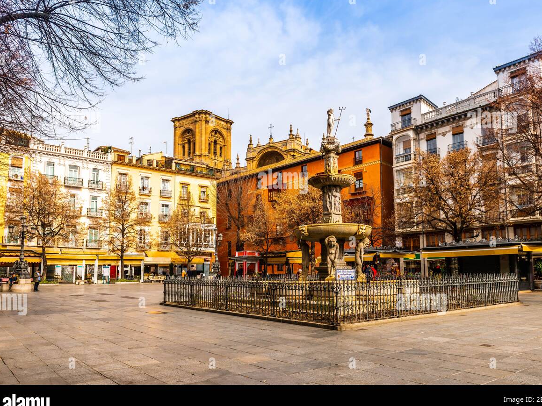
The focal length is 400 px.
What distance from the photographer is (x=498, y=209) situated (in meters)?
32.3

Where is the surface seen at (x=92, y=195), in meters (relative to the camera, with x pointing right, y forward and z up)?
(-20.14, 46.40, 0.90)

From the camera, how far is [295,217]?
36.3m

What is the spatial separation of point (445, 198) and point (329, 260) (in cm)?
1947

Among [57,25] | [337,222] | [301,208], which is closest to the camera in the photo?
[57,25]

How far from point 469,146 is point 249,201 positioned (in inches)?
956

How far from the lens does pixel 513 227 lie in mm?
33136

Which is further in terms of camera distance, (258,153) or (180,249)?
(258,153)

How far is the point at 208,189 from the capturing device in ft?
185

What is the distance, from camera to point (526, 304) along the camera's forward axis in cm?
1580

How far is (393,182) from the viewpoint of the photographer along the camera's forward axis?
139 ft

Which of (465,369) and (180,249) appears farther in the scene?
(180,249)

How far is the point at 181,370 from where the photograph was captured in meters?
5.96

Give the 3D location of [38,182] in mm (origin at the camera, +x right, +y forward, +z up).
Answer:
(-20522, 36311, 1775)

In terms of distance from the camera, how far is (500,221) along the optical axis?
33.1m

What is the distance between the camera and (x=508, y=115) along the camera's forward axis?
3284 cm

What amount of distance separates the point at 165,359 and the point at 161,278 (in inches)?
1577

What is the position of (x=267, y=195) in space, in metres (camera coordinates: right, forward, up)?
(-0.47, 51.91, 0.90)

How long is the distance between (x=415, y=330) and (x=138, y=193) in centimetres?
4529

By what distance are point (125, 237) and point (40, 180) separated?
31.5 ft

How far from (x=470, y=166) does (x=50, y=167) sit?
4090 centimetres

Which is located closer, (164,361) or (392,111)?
(164,361)
